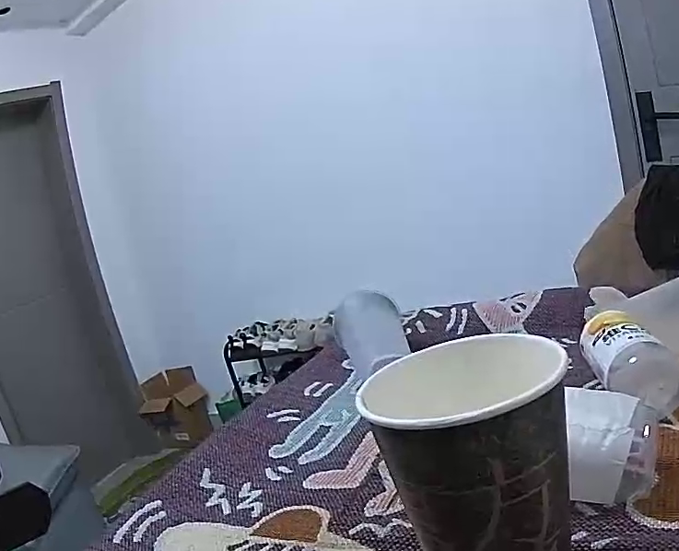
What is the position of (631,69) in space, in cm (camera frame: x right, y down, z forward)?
(87.0, -72.4, 159.0)

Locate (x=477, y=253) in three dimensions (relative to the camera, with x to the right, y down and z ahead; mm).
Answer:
(489, -83, 2005)

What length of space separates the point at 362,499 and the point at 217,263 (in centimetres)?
229.4

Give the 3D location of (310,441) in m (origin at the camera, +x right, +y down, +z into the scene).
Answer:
(-0.030, 0.159, 0.537)

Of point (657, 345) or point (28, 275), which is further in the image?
point (28, 275)

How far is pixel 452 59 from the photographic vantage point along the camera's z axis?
1891 millimetres

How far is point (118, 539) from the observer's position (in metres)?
0.417

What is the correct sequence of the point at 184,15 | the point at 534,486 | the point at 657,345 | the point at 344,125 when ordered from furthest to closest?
the point at 184,15, the point at 344,125, the point at 657,345, the point at 534,486

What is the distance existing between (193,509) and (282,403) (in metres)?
0.197

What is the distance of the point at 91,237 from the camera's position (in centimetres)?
291.6

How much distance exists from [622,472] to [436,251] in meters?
1.829

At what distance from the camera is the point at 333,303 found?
2.351 m

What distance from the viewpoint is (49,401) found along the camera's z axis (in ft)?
8.309

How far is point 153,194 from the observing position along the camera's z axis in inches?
106.11

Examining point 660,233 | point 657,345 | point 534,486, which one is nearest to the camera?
point 534,486

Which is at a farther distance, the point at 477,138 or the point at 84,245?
the point at 84,245

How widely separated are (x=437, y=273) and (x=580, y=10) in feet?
3.582

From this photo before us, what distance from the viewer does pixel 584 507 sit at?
30.4cm

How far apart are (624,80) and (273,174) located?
1381 mm

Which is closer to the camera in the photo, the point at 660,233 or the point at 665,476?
the point at 665,476

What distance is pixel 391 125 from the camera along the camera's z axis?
6.745ft

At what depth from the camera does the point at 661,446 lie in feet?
1.111

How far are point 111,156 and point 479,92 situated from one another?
188.0 cm
